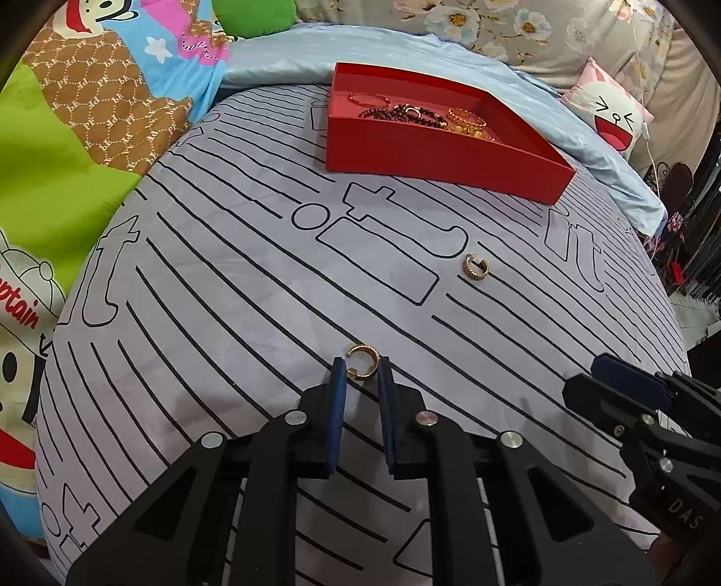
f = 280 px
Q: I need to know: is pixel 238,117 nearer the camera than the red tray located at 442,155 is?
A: No.
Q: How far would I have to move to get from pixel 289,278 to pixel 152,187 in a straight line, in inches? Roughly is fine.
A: Roughly 7 in.
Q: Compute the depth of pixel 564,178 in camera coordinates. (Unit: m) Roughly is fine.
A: Roughly 0.20 m.
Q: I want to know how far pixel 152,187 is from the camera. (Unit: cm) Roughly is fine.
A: Roughly 18 cm.
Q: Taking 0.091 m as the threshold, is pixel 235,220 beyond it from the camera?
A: Yes.
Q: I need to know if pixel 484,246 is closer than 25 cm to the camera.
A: Yes.
